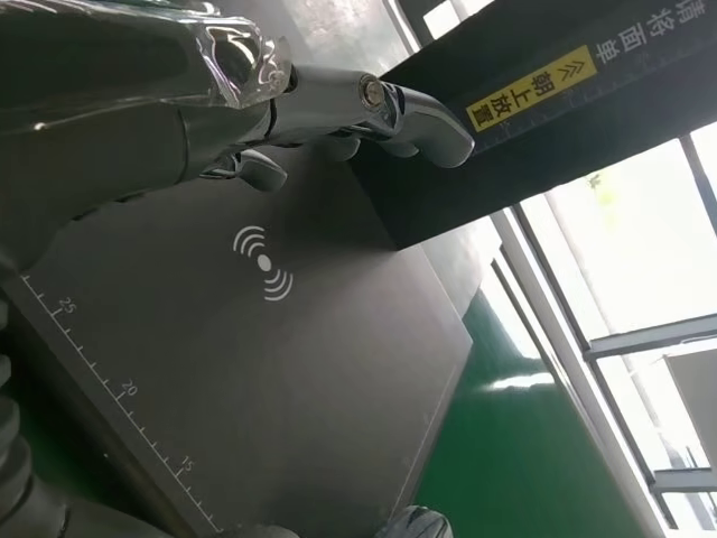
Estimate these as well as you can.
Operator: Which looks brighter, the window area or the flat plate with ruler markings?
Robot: The window area.
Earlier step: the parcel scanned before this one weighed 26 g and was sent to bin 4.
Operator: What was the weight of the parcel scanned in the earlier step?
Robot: 26 g.
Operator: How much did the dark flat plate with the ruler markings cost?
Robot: Can't tell from the photo.
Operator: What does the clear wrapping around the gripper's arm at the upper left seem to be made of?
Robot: Clear plastic.
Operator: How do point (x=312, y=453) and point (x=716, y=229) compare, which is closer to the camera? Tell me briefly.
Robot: Out of point (x=312, y=453) and point (x=716, y=229), closest to the camera is point (x=312, y=453).
